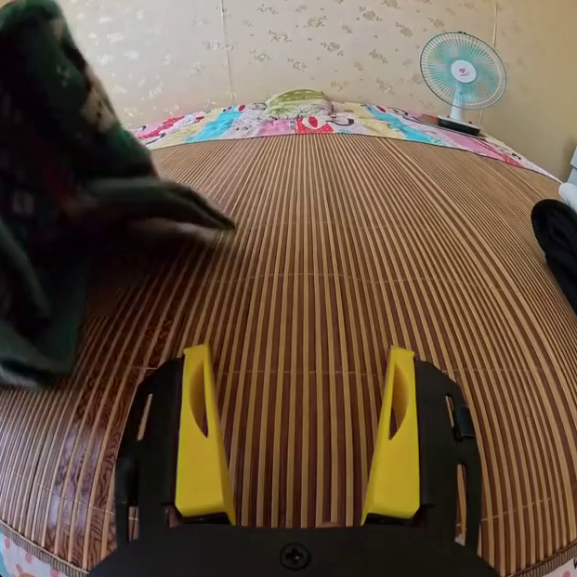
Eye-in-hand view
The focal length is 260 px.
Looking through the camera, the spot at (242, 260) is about 0.247 meters away.
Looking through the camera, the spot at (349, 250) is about 0.254 meters away.
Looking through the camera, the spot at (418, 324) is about 0.183 meters away.
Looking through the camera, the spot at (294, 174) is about 0.427 meters away.
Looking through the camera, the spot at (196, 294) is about 0.216 meters away.
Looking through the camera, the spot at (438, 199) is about 0.361 meters away.
